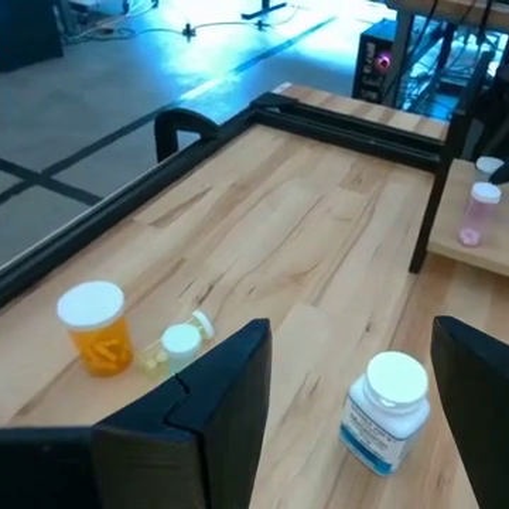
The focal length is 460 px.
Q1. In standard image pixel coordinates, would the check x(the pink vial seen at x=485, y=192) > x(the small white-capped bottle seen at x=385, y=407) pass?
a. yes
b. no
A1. a. yes

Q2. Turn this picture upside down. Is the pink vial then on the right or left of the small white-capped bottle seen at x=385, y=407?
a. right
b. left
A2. b. left

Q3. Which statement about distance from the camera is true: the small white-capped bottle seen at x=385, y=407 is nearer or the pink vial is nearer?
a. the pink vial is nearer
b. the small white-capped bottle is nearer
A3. b. the small white-capped bottle is nearer

